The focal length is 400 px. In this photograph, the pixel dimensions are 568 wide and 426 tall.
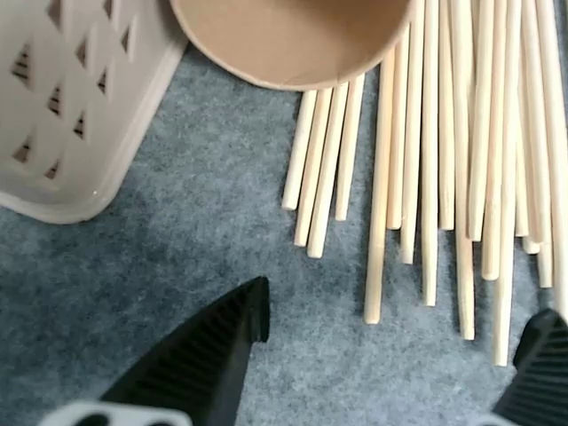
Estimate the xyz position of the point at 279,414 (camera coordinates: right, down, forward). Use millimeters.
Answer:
(-5, 68, 136)

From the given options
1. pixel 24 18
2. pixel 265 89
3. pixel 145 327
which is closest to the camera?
pixel 24 18

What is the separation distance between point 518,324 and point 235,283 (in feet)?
0.350

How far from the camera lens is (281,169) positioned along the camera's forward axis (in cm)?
15.3

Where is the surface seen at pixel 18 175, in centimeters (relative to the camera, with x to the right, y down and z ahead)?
(-6.9, -1.0, 10.0)

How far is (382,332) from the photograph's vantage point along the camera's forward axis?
5.70 inches

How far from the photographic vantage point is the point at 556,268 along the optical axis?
0.491ft

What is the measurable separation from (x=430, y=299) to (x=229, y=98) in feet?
0.353

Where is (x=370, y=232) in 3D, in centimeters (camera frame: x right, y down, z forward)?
(2.8, 0.7, 14.9)

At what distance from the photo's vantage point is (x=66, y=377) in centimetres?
13.2

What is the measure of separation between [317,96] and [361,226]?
54 mm

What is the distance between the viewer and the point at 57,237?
0.461 ft

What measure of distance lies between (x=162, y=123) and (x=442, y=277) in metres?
0.121

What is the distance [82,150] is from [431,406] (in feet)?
0.473

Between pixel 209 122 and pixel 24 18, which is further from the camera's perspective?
pixel 209 122

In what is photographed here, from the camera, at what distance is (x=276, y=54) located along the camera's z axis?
6.26 inches

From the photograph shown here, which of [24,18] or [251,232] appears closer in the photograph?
[24,18]

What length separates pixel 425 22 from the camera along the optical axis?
17.1 cm

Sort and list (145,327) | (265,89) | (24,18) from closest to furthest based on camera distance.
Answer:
(24,18), (145,327), (265,89)

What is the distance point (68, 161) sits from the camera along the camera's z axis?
0.119 m

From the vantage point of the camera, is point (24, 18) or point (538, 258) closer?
point (24, 18)

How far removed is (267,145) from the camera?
0.155 metres

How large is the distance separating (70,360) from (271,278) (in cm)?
7.1
